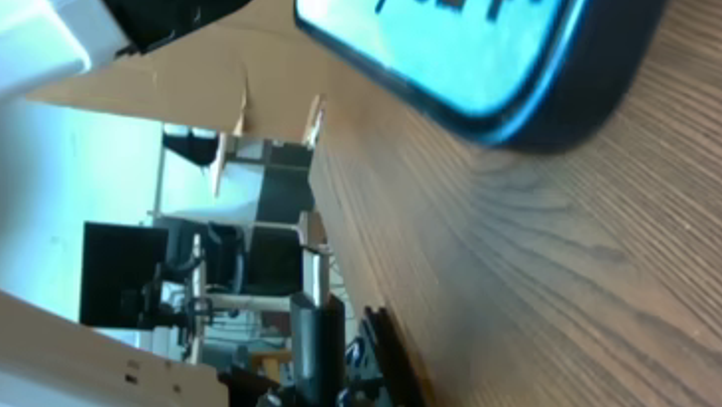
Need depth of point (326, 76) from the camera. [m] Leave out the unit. 0.889
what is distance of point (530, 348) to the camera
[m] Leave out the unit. 0.359
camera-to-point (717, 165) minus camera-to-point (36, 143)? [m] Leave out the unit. -3.946
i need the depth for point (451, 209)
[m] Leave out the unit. 0.472
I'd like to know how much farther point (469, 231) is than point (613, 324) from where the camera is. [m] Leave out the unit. 0.143
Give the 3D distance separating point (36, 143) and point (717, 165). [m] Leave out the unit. 4.586
